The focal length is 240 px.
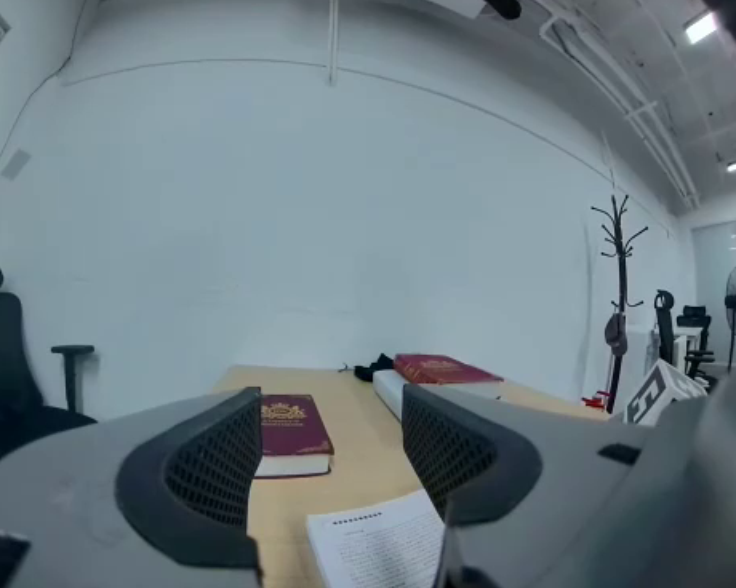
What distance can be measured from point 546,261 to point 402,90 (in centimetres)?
120.1

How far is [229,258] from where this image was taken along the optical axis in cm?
76.7

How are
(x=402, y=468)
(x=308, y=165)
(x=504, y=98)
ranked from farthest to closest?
(x=504, y=98), (x=308, y=165), (x=402, y=468)

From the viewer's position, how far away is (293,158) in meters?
0.825

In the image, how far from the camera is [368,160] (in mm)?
917

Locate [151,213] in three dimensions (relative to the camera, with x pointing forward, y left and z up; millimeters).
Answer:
(663, 811, 294)

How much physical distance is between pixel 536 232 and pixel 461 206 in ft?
1.787

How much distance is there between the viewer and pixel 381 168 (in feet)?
3.065

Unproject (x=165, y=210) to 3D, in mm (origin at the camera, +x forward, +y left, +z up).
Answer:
(682, 751, 306)

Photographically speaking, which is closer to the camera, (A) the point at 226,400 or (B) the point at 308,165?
(A) the point at 226,400

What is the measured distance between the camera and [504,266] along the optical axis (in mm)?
1134

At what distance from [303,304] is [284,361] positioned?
0.736 ft

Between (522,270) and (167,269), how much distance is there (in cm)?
160.1

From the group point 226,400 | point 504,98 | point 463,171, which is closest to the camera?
point 226,400

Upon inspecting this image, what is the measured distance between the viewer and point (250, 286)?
79.3 cm

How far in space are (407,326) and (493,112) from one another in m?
1.341

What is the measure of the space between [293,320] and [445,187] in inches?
34.26

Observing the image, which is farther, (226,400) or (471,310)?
(471,310)

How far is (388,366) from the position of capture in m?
0.902

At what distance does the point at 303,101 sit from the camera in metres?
0.827

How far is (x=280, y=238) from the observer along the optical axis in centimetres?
82.2

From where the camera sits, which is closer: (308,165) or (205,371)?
(205,371)

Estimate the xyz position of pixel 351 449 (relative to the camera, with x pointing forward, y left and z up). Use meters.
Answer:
(0.410, 0.024, -0.288)
